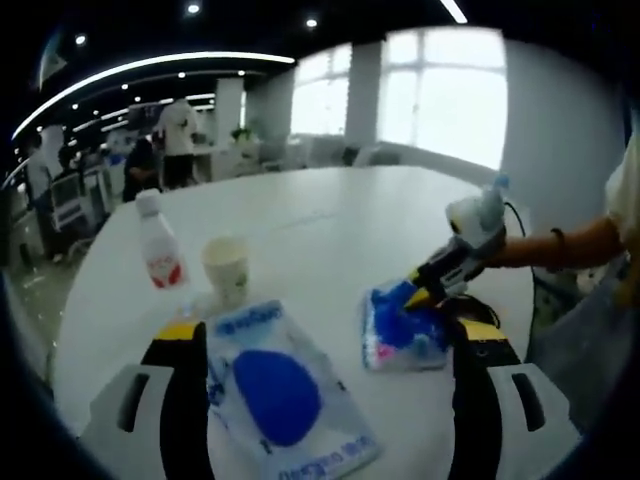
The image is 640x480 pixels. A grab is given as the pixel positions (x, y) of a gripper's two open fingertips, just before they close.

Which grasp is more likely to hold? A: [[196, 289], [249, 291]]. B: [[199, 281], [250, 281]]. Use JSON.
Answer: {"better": "B", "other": "slips"}

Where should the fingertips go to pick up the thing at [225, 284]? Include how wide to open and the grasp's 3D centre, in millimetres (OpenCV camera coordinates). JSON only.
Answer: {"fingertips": [[198, 275], [256, 262]], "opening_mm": 87, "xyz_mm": [-140, 48, 268]}

